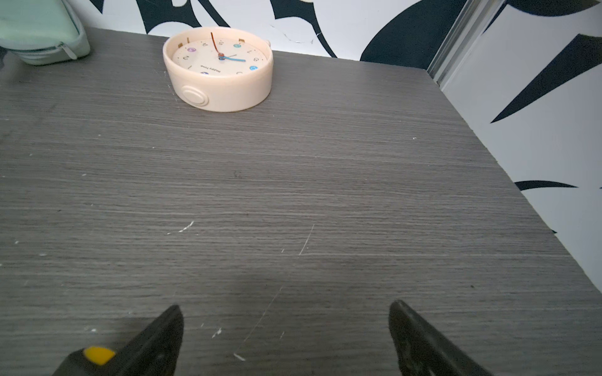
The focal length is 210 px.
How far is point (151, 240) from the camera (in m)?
0.15
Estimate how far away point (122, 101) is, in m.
0.23
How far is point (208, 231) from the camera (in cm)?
15.8
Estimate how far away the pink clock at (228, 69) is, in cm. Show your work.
True size ≈ 11.1 cm
Opposite edges: (167, 69), (272, 69)
Size in pixels = 272 − 167 = 105 px
Distance = focal length × true size / size in pixels = 210 × 11.1 / 105 = 22.2 cm
